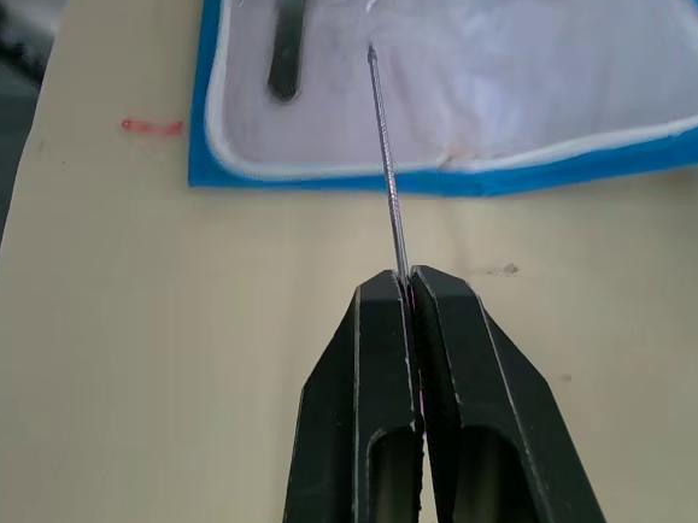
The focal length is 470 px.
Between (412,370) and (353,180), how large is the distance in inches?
4.16

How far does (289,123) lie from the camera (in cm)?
15.8

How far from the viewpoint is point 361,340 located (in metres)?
0.068

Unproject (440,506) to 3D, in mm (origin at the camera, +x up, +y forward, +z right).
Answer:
(-34, 66, 13)

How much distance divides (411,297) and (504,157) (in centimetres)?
9.7

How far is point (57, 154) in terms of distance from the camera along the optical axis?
6.05 inches

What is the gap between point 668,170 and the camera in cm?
16.9

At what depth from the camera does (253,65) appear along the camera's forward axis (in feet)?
0.535

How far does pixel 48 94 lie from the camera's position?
0.522 feet

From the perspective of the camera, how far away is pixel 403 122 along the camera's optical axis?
16.1 cm

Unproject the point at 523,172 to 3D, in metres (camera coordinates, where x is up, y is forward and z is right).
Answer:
(0.031, 0.164, 0.062)

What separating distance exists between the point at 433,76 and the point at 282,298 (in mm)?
95

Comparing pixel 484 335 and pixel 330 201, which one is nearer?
pixel 484 335

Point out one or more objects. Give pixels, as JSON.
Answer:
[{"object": "thin needle-like instrument", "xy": [385, 163]}]

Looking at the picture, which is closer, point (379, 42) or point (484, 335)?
point (484, 335)

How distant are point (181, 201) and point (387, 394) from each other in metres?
0.116

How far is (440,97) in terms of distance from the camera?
16.5 cm
